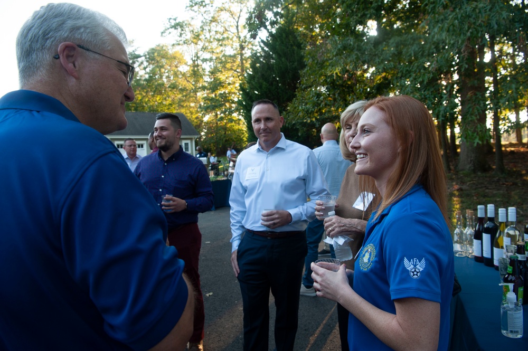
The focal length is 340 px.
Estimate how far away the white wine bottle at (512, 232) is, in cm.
259.4
